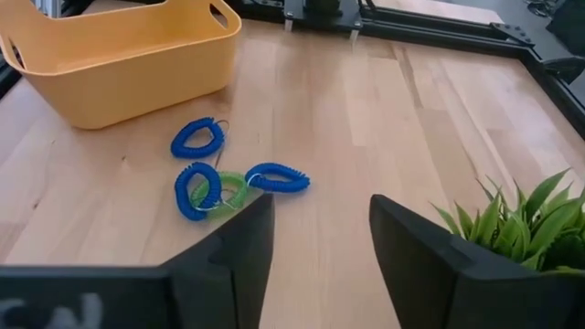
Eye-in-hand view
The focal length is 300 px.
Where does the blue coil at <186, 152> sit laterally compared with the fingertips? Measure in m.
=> left: 0.114 m
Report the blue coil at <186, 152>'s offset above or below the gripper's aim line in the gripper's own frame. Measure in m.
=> down: 0.035 m
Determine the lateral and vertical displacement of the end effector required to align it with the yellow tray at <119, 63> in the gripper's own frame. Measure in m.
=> left: 0.158 m, up: 0.048 m
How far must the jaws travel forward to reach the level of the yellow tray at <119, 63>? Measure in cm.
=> 17.0 cm
